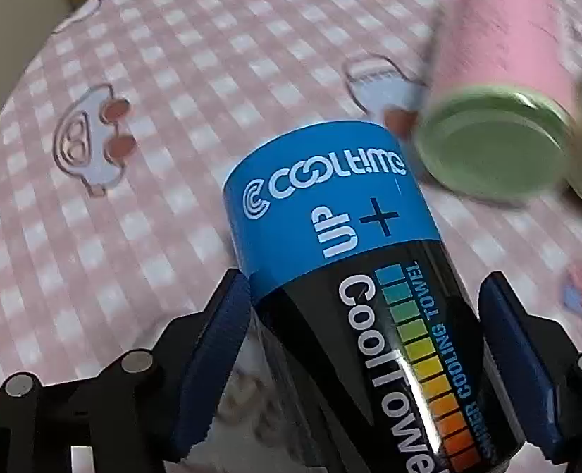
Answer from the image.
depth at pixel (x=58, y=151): 20.0 centimetres.
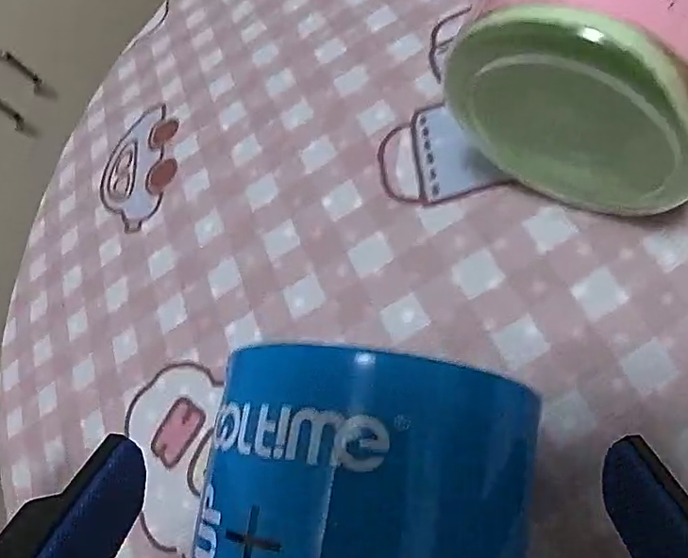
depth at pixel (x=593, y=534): 11.6 centimetres.
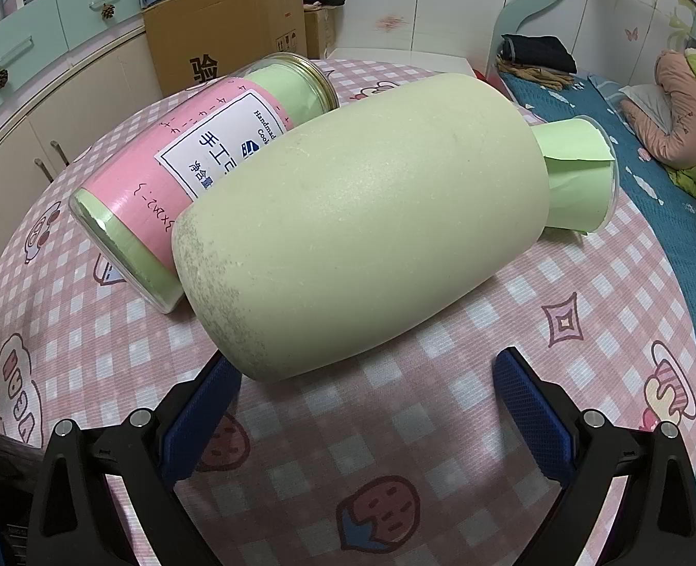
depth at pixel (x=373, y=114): 7.6 centimetres.
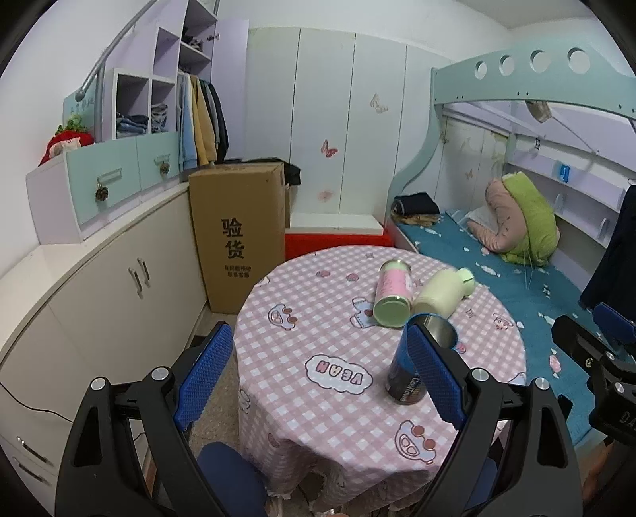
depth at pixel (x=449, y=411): 6.3 centimetres.
